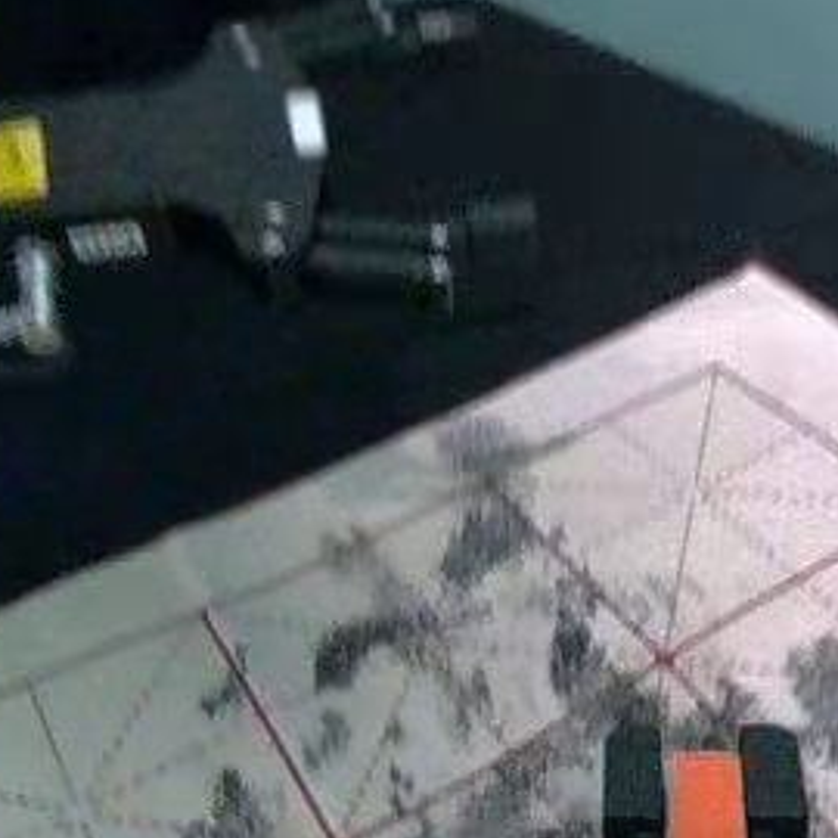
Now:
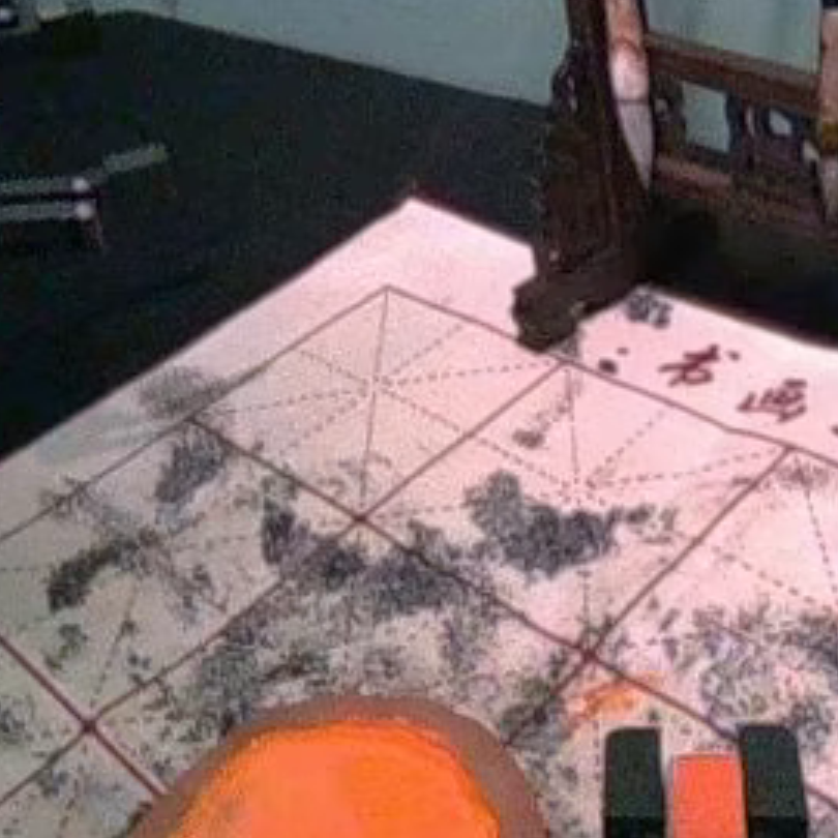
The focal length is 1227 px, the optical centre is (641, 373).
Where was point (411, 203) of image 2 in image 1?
[752, 271]
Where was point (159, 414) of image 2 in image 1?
[457, 469]
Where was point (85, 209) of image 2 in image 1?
[439, 267]
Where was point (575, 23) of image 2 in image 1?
out of view
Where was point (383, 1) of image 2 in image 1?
[748, 31]
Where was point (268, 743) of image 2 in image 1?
out of view
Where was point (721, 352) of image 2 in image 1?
out of view
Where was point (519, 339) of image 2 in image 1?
out of view
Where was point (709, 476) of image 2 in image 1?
out of view
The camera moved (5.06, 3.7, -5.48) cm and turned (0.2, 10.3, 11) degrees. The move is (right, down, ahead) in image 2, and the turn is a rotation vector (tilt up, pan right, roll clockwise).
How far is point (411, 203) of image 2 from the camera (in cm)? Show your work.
Same point in image 1: (752, 271)
Lens distortion: small
Corrected for the turn = (752, 271) rotated by (-0.2, -10.3, -11) degrees = (511, 277)
Disparity in x = 511 - 411 = 100 px
Pixels from centre = 511 - 641 = -130 px
Depth = (focal length * move right - pixels from centre * move ahead) / disparity = (1227 * 5.06 - (-130) * (-5.48)) / 100 = (6208.62 - 712.4) / 100 = 5496.22 / 100 = 55.0 cm
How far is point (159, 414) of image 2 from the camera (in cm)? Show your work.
Same point in image 1: (457, 469)
Lens distortion: small
Corrected for the turn = (457, 469) rotated by (-0.2, -10.3, -11) degrees = (248, 534)
Disparity in y = 534 - 414 = 120 px
Pixels from centre = 534 - 373 = 161 px
Depth = (focal length * move down - pixels from centre * move ahead) / disparity = (1227 * 3.7 - 161 * (-5.48)) / 120 = (4539.9 - (-882.28)) / 120 = 5422.18 / 120 = 45.2 cm
